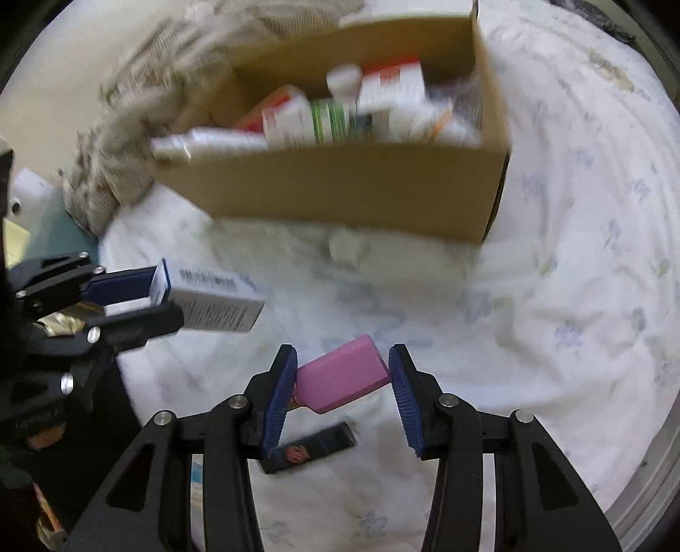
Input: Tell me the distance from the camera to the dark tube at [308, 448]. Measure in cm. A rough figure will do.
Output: 15 cm.
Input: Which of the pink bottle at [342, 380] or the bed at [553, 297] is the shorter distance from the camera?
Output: The pink bottle.
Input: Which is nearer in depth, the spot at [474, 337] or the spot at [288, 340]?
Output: The spot at [474, 337].
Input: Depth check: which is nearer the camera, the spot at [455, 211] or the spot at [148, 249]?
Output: The spot at [455, 211].
